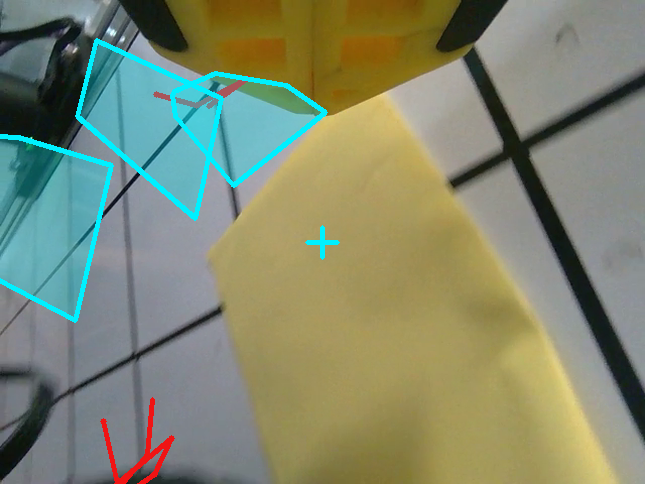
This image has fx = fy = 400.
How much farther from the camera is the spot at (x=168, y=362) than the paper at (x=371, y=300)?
~0.070 meters
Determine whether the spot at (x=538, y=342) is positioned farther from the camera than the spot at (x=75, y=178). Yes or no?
no
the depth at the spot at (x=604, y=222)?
~0.078 meters
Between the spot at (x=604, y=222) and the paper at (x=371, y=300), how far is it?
~0.058 meters
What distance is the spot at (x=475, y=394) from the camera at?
~0.090 meters
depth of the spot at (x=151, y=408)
~0.188 meters
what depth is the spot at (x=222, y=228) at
~0.166 meters
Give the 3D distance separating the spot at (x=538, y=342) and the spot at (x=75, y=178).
~0.343 meters
